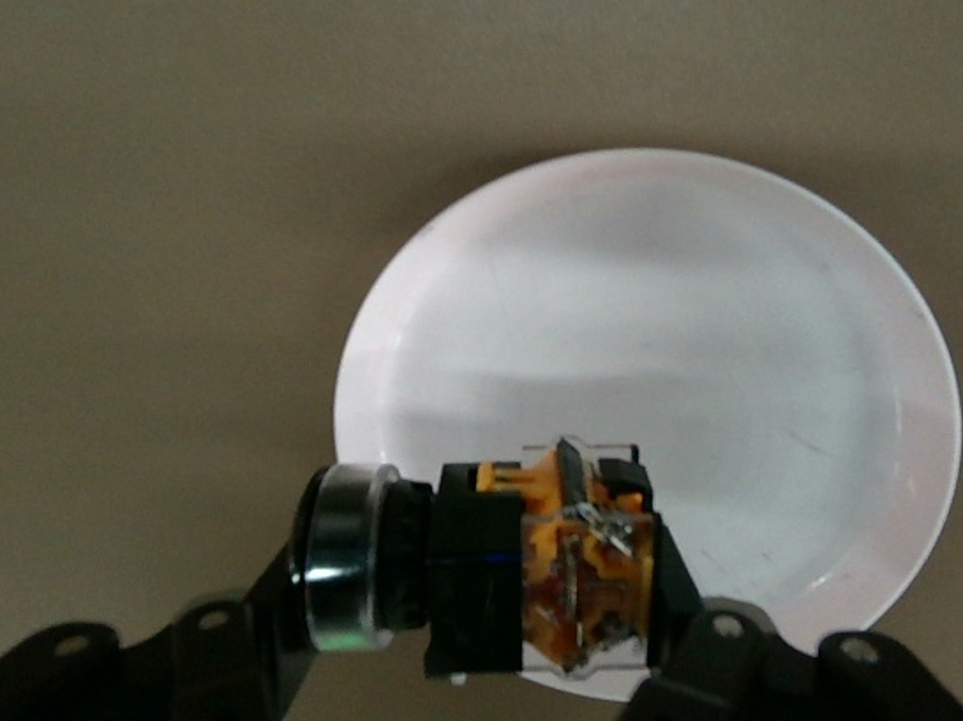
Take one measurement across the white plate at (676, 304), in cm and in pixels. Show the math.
Physical size ≈ 18.1 cm
Opposite edges: (398, 252), (955, 480)
Apparent size = √((955 - 398)² + (480 - 252)²) = 602 px
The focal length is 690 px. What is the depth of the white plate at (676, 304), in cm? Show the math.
Depth = focal length × physical size / apparent size = 690 × 18.1 / 602 = 20.7 cm
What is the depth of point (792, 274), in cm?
19.8
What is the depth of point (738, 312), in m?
0.204
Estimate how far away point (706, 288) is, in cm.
20.3
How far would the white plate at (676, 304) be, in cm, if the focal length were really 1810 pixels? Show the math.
Depth = focal length × physical size / apparent size = 1810 × 18.1 / 602 = 54.4 cm
